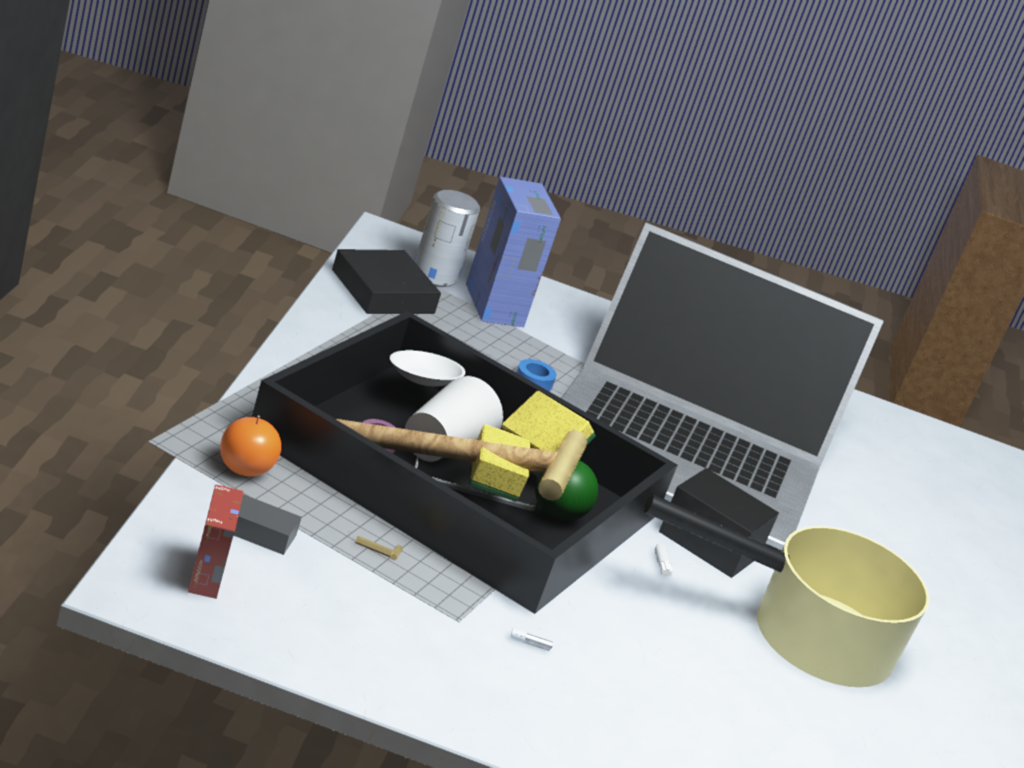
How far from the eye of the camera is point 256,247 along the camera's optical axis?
14.708 ft

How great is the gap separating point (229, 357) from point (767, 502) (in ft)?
6.504

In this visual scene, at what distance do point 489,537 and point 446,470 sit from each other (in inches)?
7.48

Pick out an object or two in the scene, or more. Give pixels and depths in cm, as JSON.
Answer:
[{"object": "box", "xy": [512, 252], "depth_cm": 243.6}, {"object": "cup", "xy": [458, 411], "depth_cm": 210.6}]

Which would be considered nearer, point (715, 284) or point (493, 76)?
point (715, 284)

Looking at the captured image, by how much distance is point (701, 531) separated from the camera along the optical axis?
1.985 meters

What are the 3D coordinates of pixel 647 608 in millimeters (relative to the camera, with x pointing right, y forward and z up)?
(150, 2016, -248)

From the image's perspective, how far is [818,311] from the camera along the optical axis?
94.40 inches

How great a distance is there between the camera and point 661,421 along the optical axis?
236.3cm

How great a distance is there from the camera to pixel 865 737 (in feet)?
6.327

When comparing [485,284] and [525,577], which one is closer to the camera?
[525,577]

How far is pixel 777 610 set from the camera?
2.011 metres

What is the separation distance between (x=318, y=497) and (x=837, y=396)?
75.1cm

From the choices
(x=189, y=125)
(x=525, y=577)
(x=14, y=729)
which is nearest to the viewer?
(x=525, y=577)

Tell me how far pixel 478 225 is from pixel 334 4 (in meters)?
0.892

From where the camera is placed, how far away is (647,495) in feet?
6.895

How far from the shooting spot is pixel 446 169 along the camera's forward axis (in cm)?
524.0

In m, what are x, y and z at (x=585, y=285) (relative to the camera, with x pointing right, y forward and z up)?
(0.196, 4.846, 0.262)
